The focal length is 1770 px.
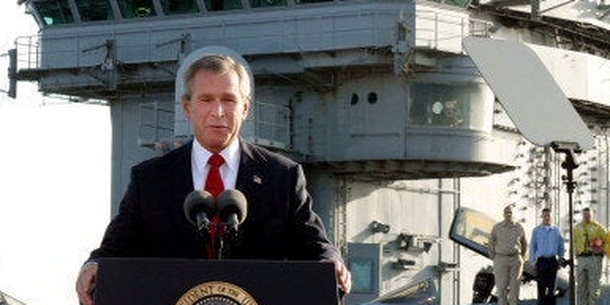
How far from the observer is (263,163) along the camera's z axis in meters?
5.90

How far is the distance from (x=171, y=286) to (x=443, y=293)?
100 feet

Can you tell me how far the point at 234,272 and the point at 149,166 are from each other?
46.3 inches

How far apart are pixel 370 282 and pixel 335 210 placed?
1.73 metres

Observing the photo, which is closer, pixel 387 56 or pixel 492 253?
pixel 492 253

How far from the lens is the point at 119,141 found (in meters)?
35.7

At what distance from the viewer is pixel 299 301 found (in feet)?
16.2

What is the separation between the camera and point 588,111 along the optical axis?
38757 millimetres

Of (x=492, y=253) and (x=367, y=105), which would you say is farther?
(x=367, y=105)

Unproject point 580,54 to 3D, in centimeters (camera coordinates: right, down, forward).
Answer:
(575, -204, 3712)

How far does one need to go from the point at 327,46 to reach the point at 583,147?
18.8 metres

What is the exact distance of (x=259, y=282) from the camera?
4.89 metres

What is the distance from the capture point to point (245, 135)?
32.6 meters

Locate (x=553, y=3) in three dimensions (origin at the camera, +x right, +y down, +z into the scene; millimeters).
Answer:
(5123, -3059, 36628)

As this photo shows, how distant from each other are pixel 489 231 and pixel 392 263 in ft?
15.4

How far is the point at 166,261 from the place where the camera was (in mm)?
4884

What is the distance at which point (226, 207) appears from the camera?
5.17 m

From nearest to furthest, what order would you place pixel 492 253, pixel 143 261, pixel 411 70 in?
pixel 143 261
pixel 492 253
pixel 411 70

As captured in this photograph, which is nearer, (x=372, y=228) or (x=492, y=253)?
(x=492, y=253)

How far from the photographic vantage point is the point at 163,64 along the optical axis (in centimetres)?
3415

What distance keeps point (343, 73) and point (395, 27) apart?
71.1 inches

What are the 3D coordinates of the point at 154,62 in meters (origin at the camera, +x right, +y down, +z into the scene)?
(-2.91, -1.74, 34.08)

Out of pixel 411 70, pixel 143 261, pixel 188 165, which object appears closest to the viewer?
pixel 143 261
